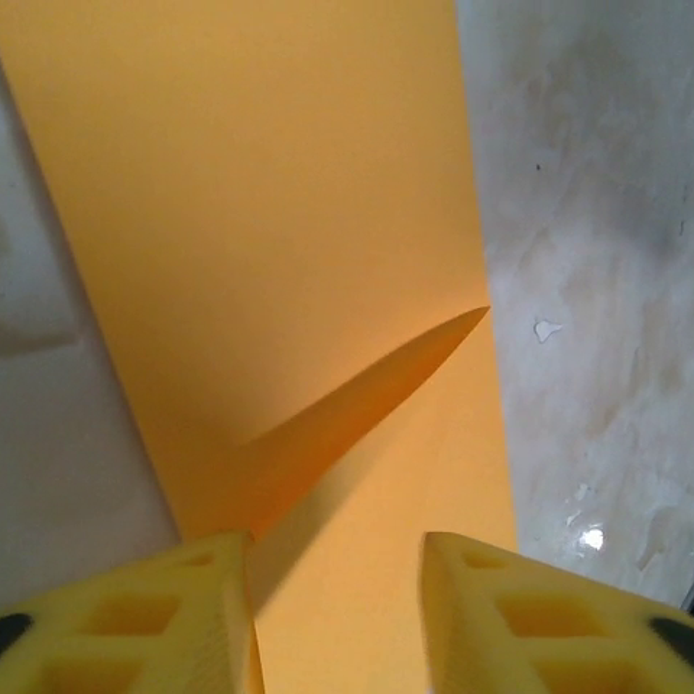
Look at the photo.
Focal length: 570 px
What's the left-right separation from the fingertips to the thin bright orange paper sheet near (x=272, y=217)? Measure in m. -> left 0.012m
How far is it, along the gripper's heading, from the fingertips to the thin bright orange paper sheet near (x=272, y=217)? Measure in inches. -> approx. 1.3in
